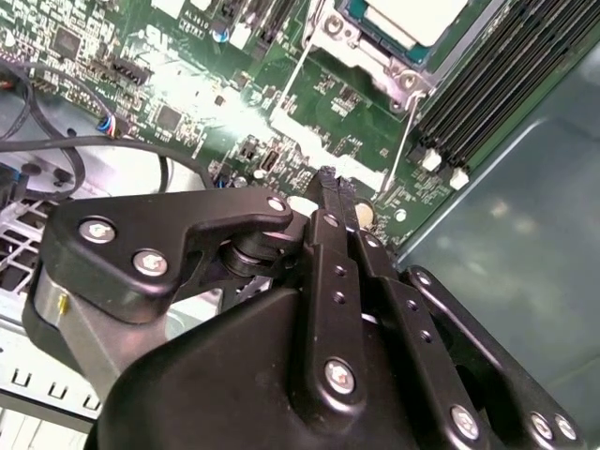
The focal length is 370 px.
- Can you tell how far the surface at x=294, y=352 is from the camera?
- 70 mm.
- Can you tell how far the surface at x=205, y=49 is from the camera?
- 185 mm.
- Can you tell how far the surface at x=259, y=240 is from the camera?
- 107 mm.
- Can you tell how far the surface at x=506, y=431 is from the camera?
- 80 mm.
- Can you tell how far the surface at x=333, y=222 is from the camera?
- 122 mm.
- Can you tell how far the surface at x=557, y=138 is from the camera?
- 178 mm.
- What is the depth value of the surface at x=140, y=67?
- 190 mm.
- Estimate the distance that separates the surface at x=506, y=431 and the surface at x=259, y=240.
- 75 mm.
